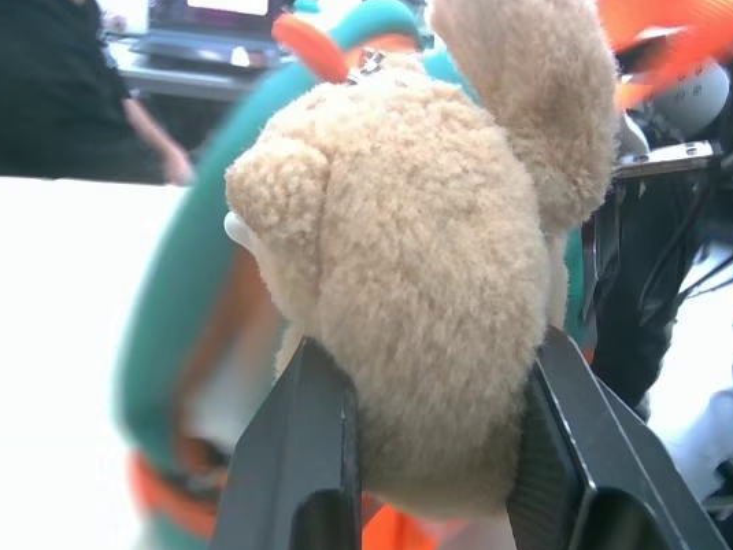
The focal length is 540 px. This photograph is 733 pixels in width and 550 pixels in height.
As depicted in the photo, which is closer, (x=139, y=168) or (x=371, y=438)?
(x=371, y=438)

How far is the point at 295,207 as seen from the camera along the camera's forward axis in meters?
0.07

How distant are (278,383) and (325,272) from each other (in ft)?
0.05

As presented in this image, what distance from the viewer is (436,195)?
74mm

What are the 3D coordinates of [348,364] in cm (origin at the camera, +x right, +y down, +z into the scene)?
(-0.2, 1.2, 7.0)

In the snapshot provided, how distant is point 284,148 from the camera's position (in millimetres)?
77

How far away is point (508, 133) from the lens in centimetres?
8.4

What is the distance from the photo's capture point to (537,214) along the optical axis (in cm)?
7.9

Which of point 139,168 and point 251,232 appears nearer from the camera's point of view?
point 251,232

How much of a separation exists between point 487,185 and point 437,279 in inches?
0.64

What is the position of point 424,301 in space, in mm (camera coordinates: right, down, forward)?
(7, 3, 69)

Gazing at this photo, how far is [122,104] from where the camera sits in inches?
35.78

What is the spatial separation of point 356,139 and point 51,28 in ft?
3.16

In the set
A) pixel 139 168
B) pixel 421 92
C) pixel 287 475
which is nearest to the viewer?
pixel 287 475

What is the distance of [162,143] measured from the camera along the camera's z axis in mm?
948

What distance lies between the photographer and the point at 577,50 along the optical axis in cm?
8.1

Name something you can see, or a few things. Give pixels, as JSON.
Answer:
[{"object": "laptop", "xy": [215, 0]}]

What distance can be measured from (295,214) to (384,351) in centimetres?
2.2
